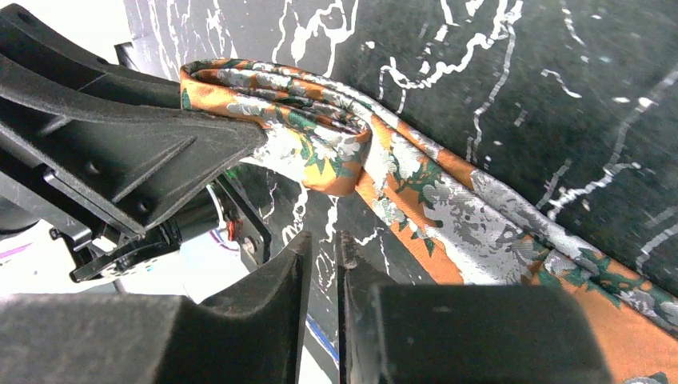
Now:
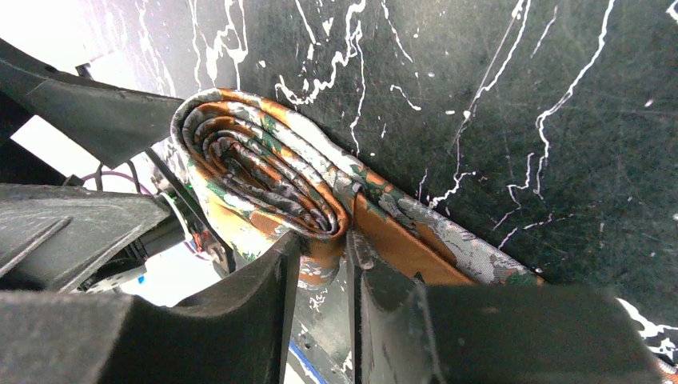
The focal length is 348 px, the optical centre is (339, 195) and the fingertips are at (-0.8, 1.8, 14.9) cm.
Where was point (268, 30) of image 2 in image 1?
[388, 8]
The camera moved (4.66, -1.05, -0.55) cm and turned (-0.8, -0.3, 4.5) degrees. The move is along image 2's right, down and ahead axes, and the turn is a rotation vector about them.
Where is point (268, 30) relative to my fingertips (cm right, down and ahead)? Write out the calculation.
Match in image 1: (388, 8)
Lens distortion: small
Without the rotation = (388, 8) rotated by (0.8, 0.3, -4.5) degrees = (375, -2)
Parallax in x = 375 - 268 = 107 px
Pixels from centre = 375 - 339 = 36 px
Depth = (focal length · move right - pixels from centre · move ahead) / parallax = (348 · 4.66 - 36 · (-0.55)) / 107 = (1621.68 - (-19.8)) / 107 = 1641.48 / 107 = 15.3 cm
Right of the camera = (x - centre x) · depth / focal length = (268 - 339) · 15.3 / 348 = -3.1 cm
Down from the camera = (y - centre y) · depth / focal length = (30 - 195) · 15.3 / 348 = -7.3 cm
From the fingertips = (right, down, depth) - fingertips = (-3.1, -7.3, 15.3) - (-0.8, 1.8, 14.9) = (-2.3, -9.1, 0.4) cm
Would closing now pinch that exact spot? no
